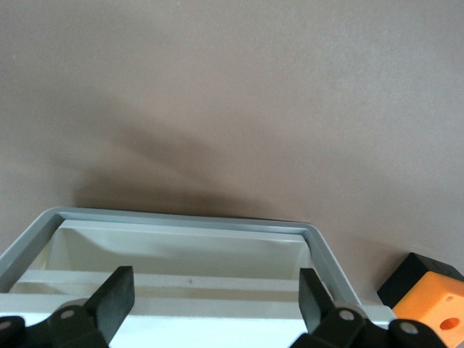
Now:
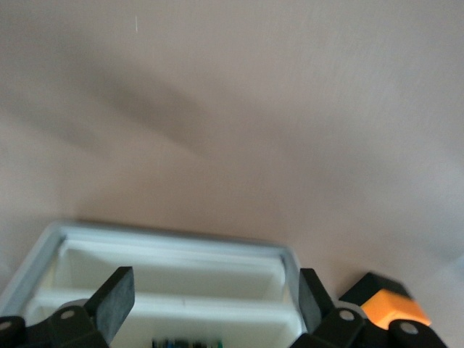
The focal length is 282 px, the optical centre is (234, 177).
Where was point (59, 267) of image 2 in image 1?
[55, 251]
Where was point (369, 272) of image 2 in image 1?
[411, 254]
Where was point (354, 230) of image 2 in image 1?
[386, 200]
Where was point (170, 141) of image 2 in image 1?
[167, 100]
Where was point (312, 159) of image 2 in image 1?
[328, 112]
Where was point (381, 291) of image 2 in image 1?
[429, 273]
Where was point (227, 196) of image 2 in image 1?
[236, 165]
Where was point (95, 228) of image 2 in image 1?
[94, 209]
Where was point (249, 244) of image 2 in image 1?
[266, 223]
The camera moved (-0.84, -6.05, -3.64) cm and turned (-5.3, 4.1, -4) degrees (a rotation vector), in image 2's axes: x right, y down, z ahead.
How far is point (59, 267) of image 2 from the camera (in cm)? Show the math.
Same point in image 1: (55, 251)
Lens distortion: small
Corrected for the turn = (55, 251) rotated by (5.3, -4.1, 4) degrees = (25, 213)
Parallax in y = 213 − 267 = -54 px
Pixels from centre = 213 − 177 = 36 px
Depth = (focal length × move down − pixels from centre × move ahead) ÷ parallax = (282 × (-6.05) − 36 × (-3.64)) ÷ (-54) = (-1706.1 − (-131.04)) ÷ (-54) = -1575.06 ÷ (-54) = 29.2 cm
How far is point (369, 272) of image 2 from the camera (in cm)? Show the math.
Same point in image 1: (411, 254)
Lens distortion: small
Corrected for the turn = (411, 254) rotated by (5.3, -4.1, 4) degrees = (376, 235)
Parallax in y = 235 − 272 = -37 px
Pixels from centre = 235 − 177 = 58 px
Depth = (focal length × move down − pixels from centre × move ahead) ÷ parallax = (282 × (-6.05) − 58 × (-3.64)) ÷ (-37) = (-1706.1 − (-211.12)) ÷ (-37) = -1494.98 ÷ (-37) = 40.4 cm
